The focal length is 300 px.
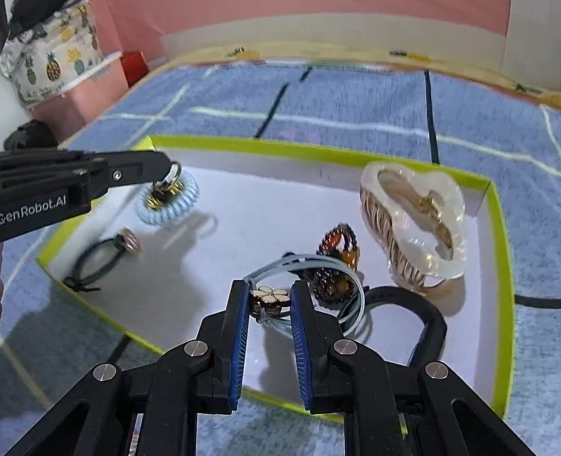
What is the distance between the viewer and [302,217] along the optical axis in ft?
0.649

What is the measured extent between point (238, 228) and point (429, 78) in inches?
11.37

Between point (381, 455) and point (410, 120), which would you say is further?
point (410, 120)

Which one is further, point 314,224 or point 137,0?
point 137,0

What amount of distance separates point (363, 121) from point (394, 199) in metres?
0.142

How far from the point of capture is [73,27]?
2.781 ft

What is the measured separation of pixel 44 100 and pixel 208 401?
1.542 m

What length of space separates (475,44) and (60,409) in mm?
1384

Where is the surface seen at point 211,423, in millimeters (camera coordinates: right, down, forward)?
(-32, 95, 120)

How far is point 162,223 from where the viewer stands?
0.686ft

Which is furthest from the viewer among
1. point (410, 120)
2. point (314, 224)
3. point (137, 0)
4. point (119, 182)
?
point (137, 0)

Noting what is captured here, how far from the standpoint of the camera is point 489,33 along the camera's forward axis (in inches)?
30.32

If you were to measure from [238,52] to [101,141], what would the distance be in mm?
1153

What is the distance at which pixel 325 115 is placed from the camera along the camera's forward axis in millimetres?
279

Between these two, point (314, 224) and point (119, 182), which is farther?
point (314, 224)

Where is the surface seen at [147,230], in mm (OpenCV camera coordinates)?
(-99, 3, 207)

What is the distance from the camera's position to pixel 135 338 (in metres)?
0.149

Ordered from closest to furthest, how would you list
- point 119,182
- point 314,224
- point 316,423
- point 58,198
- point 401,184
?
point 58,198 → point 316,423 → point 119,182 → point 401,184 → point 314,224

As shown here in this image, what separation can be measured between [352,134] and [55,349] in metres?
0.294

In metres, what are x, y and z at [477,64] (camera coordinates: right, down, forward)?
(0.823, -0.657, 0.897)

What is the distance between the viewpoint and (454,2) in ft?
2.464

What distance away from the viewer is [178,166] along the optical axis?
178 millimetres

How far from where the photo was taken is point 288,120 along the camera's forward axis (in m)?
0.279
